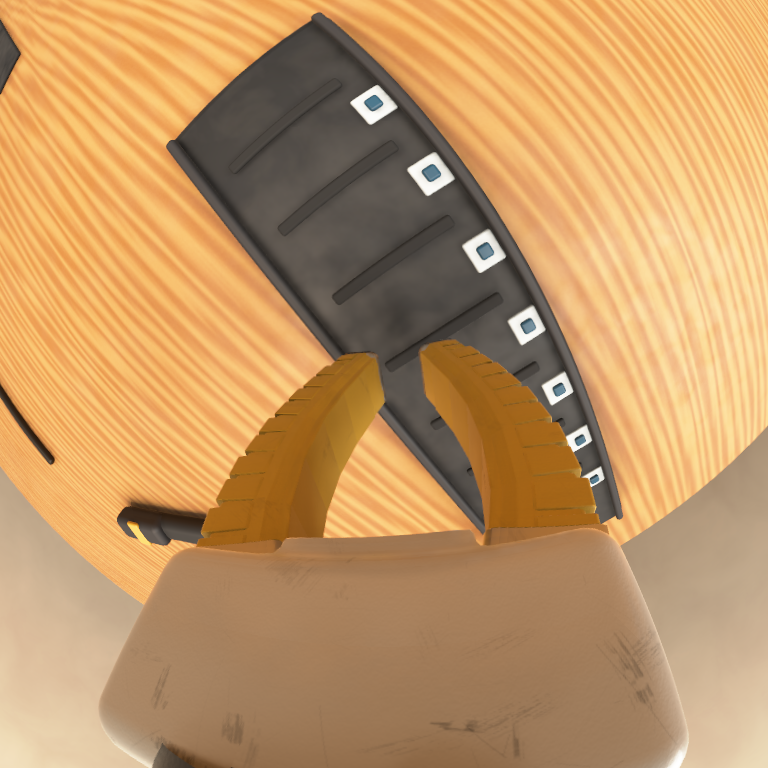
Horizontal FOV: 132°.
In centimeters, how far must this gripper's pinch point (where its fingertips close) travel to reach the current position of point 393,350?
4.6

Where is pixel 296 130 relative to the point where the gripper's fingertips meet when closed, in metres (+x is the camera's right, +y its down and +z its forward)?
(-0.060, -0.143, -0.017)

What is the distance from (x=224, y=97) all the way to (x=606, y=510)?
467 mm

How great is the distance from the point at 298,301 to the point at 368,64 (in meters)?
0.150

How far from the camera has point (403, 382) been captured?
0.221 m

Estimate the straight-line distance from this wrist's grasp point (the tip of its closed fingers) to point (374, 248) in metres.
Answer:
0.076

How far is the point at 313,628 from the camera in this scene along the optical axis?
3.7 centimetres

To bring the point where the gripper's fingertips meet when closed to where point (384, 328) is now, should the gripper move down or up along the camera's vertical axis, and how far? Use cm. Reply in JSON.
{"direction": "up", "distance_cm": 2.9}

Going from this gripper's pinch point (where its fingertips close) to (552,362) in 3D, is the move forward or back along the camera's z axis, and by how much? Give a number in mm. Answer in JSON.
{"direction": "forward", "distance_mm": 38}

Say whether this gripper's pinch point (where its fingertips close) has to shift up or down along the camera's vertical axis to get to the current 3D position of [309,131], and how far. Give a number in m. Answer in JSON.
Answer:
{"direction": "up", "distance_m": 0.141}

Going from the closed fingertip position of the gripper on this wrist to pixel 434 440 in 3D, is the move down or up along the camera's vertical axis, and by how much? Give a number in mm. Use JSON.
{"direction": "down", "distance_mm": 46}

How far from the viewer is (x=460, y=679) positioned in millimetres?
27

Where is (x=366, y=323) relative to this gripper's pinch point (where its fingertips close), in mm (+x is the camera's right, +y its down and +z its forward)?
(-20, -32, 36)

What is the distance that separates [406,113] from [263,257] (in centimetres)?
11.8

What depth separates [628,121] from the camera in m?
0.137

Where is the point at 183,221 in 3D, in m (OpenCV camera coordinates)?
(-0.146, -0.119, 0.194)

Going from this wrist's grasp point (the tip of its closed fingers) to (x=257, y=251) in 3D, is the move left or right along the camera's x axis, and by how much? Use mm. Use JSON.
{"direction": "left", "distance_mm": 85}

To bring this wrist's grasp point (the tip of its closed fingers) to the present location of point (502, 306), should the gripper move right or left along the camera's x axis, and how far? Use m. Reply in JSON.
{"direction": "right", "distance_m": 0.064}

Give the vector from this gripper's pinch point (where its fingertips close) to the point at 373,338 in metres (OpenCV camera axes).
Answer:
(-0.016, -0.024, 0.040)

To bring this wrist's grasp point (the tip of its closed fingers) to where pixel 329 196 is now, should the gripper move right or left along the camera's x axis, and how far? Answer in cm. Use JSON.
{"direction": "left", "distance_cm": 4.0}
